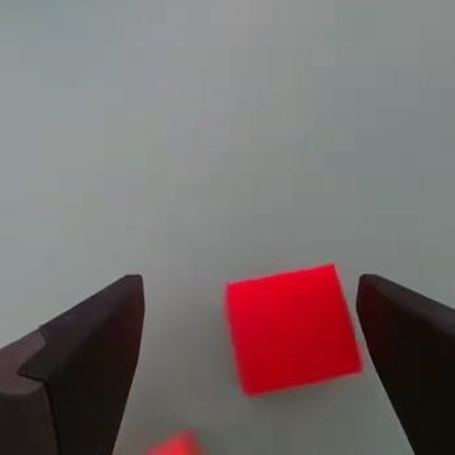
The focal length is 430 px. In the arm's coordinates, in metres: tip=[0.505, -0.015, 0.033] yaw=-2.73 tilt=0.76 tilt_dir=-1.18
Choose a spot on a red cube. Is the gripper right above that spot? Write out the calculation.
Red cube: at (294, 329)
Where the gripper would land: (251, 297)
Gap right in the picture ≈ 0.011 m
Gap up in the picture ≈ -0.008 m
Picture right, in the arm's axes = (cos(yaw), sin(yaw)) = (cos(-2.73), sin(-2.73)) = (-0.916, -0.400)
Picture up, in the arm's axes = (-sin(yaw), cos(yaw)) = (0.400, -0.916)
Move = gap right × picture right + gap up × picture up = 0.011 × (-0.916, -0.400) + (-0.008) × (0.400, -0.916) = (-0.013, 0.003) m
Goal = tip + move = (0.505, -0.015) + (-0.013, 0.003) = (0.492, -0.012) m
Distance to move = √((-0.013)² + 0.003²) = 0.013 m
Lined up (within 0.02 m)? 0.013 < 0.02, so yes
